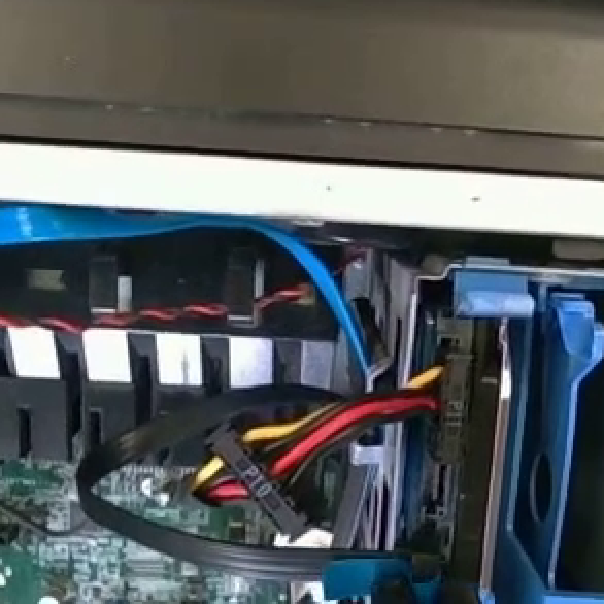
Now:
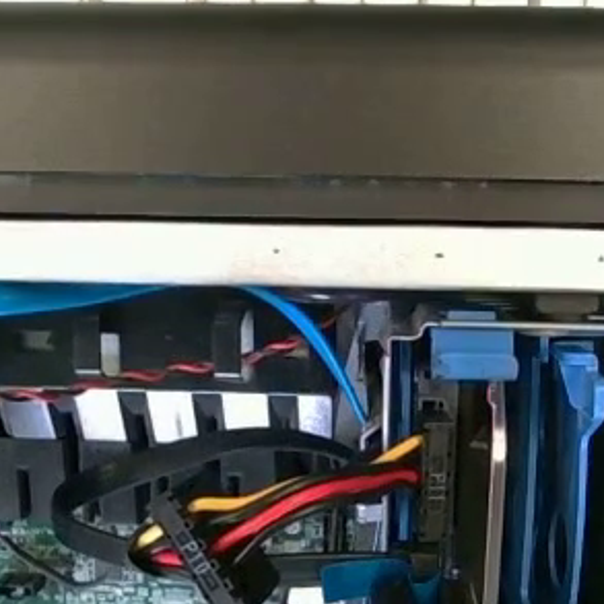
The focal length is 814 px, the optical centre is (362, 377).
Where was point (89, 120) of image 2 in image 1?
[159, 55]
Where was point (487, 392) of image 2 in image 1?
[499, 332]
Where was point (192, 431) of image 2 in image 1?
[197, 374]
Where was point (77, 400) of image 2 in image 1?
[85, 340]
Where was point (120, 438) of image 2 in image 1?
[125, 379]
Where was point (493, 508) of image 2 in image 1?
[498, 439]
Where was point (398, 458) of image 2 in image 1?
[421, 386]
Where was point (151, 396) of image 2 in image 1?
[160, 338]
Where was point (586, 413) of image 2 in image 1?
[581, 356]
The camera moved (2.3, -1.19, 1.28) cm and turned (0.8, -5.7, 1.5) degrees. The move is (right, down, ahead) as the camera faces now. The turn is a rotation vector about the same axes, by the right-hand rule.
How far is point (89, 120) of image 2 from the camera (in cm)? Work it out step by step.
Match in image 1: (159, 55)
Lens distortion: small
Corrected for the turn = (159, 55) rotated by (-0.8, 5.7, -1.5) degrees = (236, 79)
Disparity in x = 236 − 89 = 147 px
Pixels from centre = 236 − 362 = -126 px
Depth = (focal length × move right − pixels from centre × move ahead) ÷ disparity = (814 × 2.3 − (-126) × 1.28) ÷ 147 = (1872.2 − (-161.28)) ÷ 147 = 2033.48 ÷ 147 = 13.8 cm
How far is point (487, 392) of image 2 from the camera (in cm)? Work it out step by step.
Match in image 1: (499, 332)
Lens distortion: small
Corrected for the turn = (499, 332) rotated by (-0.8, 5.7, -1.5) degrees = (583, 338)
Disparity in x = 583 − 487 = 96 px
Pixels from centre = 583 − 362 = 221 px
Depth = (focal length × move right − pixels from centre × move ahead) ÷ disparity = (814 × 2.3 − 221 × 1.28) ÷ 96 = (1872.2 − 282.88) ÷ 96 = 1589.32 ÷ 96 = 16.6 cm
